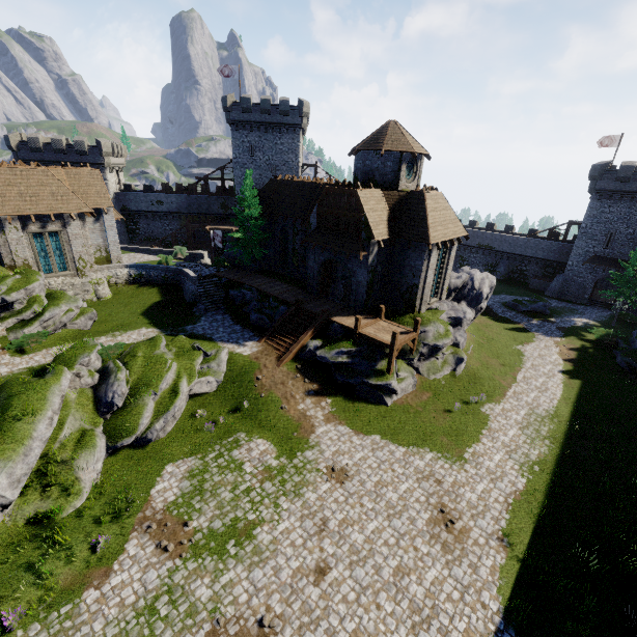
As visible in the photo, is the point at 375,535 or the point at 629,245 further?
the point at 629,245

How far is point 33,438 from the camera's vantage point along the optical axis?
14279mm

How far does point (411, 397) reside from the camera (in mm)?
22884

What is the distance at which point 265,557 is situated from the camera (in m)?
13.3

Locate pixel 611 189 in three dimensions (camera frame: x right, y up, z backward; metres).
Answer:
(35.19, 15.52, -39.35)

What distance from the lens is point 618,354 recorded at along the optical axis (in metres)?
30.1

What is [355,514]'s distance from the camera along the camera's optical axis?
15.2m

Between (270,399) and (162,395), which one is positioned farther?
(270,399)

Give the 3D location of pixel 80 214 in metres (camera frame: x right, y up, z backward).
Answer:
(-20.10, 8.82, -28.16)

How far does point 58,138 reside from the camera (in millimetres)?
43571

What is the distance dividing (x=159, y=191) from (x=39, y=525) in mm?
48932

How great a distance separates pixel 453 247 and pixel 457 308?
16.9 ft

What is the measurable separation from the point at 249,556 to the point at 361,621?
15.4 ft

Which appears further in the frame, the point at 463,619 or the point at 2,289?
the point at 2,289

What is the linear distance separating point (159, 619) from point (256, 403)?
10.9 m

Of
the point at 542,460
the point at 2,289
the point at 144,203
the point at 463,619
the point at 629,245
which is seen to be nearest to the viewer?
the point at 463,619

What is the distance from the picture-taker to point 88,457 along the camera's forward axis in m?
16.0

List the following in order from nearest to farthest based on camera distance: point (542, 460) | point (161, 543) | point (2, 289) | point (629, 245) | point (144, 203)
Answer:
point (161, 543)
point (542, 460)
point (2, 289)
point (629, 245)
point (144, 203)

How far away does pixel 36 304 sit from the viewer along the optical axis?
23135mm

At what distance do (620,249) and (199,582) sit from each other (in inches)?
2114

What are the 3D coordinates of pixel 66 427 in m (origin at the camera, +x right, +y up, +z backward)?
(-12.37, -5.37, -16.50)

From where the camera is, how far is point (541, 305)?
3867 centimetres

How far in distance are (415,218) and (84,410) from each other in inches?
947
